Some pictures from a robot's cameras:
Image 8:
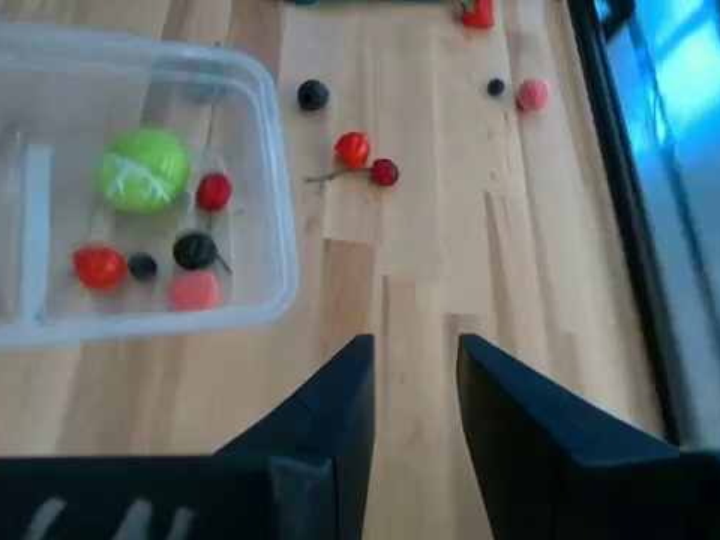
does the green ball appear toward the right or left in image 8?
Left
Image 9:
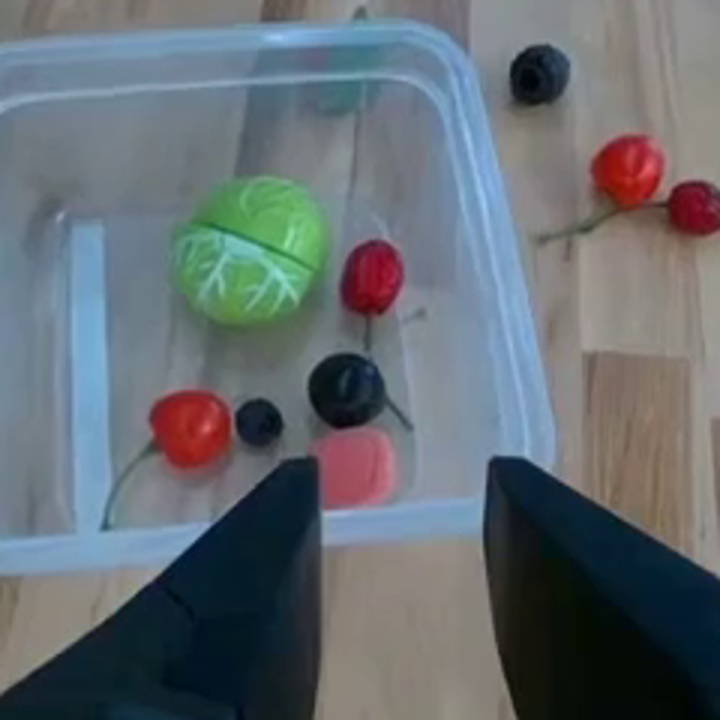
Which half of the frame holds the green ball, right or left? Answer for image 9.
Left
